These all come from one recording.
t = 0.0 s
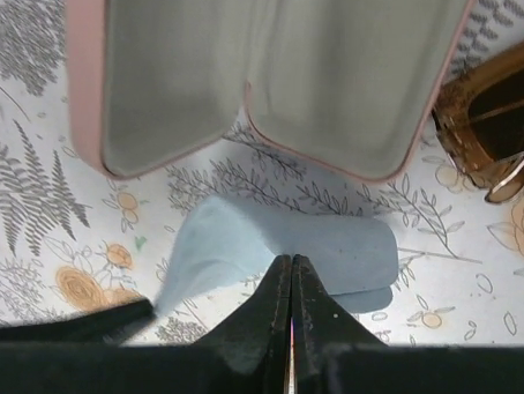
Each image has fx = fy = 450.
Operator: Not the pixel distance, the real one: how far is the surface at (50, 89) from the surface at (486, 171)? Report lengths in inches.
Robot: 8.4 inches
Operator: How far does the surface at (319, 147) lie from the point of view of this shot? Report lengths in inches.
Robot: 7.4 inches
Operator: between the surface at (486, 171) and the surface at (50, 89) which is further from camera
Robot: the surface at (50, 89)
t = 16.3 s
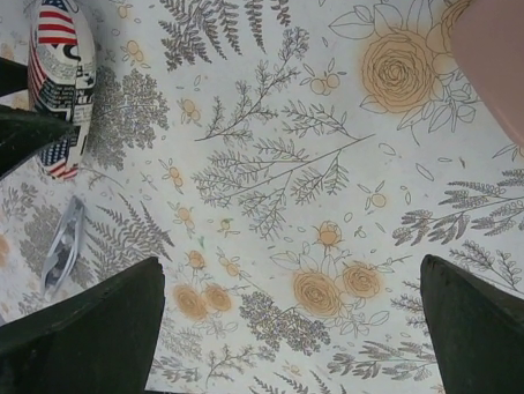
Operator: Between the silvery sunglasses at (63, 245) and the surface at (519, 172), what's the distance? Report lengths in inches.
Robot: 16.1 inches
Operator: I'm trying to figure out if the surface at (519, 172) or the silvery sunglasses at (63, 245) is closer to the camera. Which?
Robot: the surface at (519, 172)
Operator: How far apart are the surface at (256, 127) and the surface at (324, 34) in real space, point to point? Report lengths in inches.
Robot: 3.1 inches
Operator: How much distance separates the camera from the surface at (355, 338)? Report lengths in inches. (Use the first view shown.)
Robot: 3.1 inches
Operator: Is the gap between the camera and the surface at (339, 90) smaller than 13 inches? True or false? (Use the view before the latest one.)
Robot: true
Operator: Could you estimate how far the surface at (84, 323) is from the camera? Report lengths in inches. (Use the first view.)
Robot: 6.7 inches
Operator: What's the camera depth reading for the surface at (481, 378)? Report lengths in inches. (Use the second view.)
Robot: 3.8 inches
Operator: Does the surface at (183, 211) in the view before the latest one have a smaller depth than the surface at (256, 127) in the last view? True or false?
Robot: true
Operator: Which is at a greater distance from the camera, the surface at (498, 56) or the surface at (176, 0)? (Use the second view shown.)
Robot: the surface at (176, 0)
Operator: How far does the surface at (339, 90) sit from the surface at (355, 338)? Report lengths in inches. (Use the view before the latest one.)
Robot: 4.8 inches
